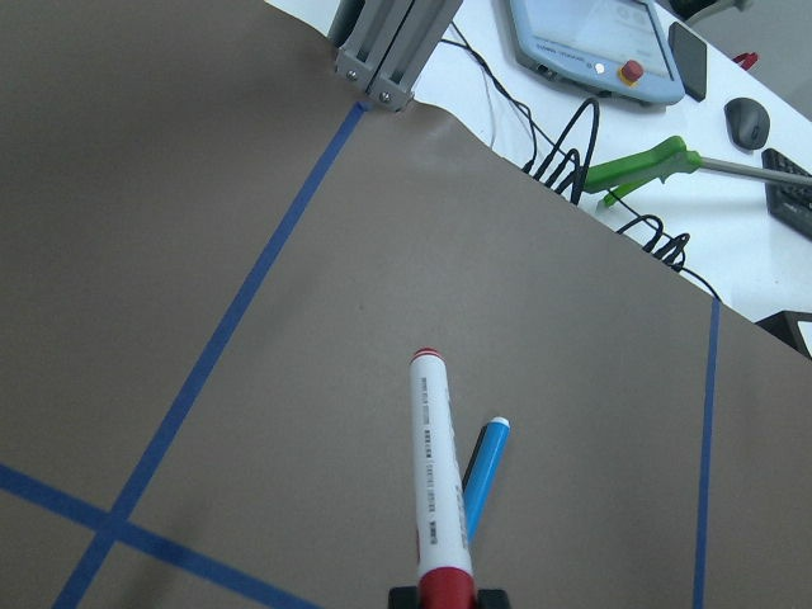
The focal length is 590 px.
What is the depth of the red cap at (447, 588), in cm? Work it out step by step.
True span ~ 1.3 cm
Edge pixels: (419, 588), (473, 588)
Span in the image = 473 - 419 = 54 px
Distance = focal length * true span / span in the image = 590 * 1.3 / 54 = 14.2 cm
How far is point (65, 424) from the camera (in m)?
0.304
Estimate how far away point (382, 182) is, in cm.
48.0
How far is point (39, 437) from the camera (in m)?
0.296
